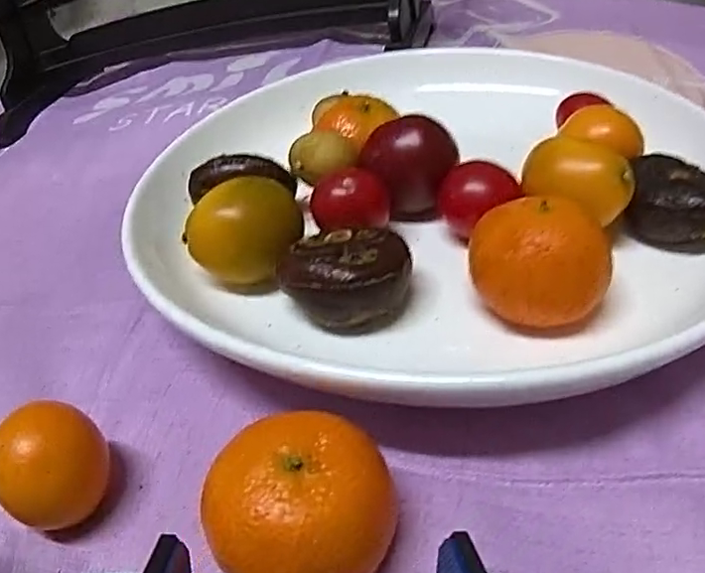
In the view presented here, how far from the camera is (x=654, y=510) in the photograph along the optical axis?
13.6cm

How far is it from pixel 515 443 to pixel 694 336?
0.057 meters

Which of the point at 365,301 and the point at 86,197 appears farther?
the point at 86,197

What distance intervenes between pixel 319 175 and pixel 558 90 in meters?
0.150

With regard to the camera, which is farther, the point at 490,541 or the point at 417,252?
the point at 417,252

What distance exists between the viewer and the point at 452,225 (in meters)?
0.217

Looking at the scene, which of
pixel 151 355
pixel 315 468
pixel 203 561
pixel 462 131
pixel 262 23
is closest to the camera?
pixel 315 468

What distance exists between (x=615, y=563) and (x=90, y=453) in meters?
0.139

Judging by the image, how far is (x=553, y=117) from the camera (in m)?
0.289

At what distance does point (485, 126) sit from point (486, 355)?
6.19 inches

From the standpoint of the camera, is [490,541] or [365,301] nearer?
[490,541]

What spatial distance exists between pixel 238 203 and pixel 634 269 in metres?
0.138

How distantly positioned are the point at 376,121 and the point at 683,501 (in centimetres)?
18.6

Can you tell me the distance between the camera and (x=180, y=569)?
102 millimetres

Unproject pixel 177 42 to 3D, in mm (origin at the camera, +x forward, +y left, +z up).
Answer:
(462, 139, 206)

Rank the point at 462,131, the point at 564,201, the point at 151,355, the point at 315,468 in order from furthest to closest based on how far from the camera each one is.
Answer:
1. the point at 462,131
2. the point at 151,355
3. the point at 564,201
4. the point at 315,468

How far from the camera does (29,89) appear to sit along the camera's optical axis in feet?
1.575

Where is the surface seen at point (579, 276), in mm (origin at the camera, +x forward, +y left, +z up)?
(166, -64, 4)

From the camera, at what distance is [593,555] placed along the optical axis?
13.0 centimetres

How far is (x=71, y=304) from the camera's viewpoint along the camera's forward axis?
9.54 inches

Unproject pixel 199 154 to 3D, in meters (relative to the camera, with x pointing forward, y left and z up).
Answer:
(0.276, 0.070, 0.063)

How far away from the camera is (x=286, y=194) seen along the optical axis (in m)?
0.209

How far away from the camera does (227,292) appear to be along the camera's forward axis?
210 mm
